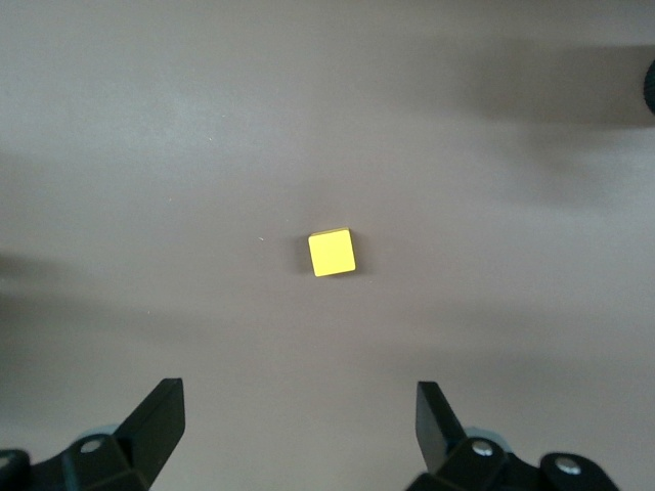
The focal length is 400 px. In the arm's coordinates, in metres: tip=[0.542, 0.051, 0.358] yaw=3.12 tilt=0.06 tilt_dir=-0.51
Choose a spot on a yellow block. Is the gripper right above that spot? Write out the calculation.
Yellow block: pixel (333, 254)
Going straight down, the gripper lands at: (332, 273)
Gap right in the picture ≈ 0.002 m
Gap up in the picture ≈ 0.023 m
Picture right, in the arm's axes = (cos(yaw), sin(yaw)) = (cos(3.12), sin(3.12)) = (-1.000, 0.022)
Picture up, in the arm's axes = (-sin(yaw), cos(yaw)) = (-0.022, -1.000)
Move = gap right * picture right + gap up * picture up = 0.002 * (-1.000, 0.022) + 0.023 * (-0.022, -1.000) = (-0.003, -0.023) m
New position = tip + move = (0.542, 0.051) + (-0.003, -0.023) = (0.539, 0.028) m
Length of the move = sqrt((-0.003)^2 + (-0.023)^2) = 0.023 m
Lined up (within 0.02 m)? 0.023 >= 0.02, so no
